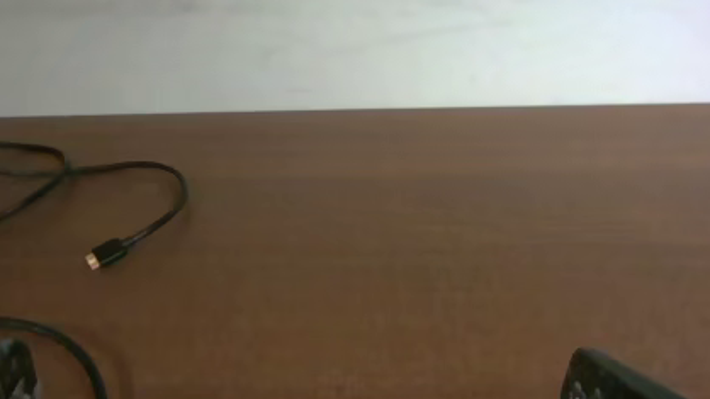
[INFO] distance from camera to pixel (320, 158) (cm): 53
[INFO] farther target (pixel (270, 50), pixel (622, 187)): pixel (270, 50)
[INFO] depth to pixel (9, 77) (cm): 60
